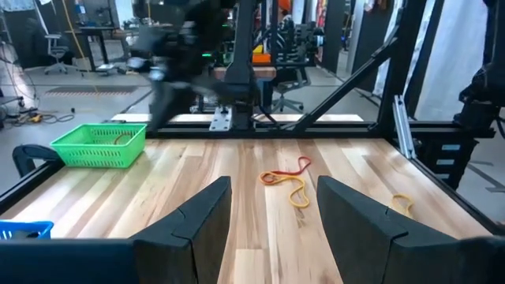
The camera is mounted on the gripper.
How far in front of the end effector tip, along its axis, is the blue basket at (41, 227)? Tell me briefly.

About 14.3 centimeters along the axis.

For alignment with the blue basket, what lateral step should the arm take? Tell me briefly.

Just about 25.5 centimeters left.

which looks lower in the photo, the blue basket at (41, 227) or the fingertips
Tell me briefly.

In the photo, the blue basket at (41, 227) appears lower than the fingertips.

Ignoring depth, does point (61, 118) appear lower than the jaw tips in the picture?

No.

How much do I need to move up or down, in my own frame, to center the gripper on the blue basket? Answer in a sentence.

That's 13.4 centimeters down, gripper frame.

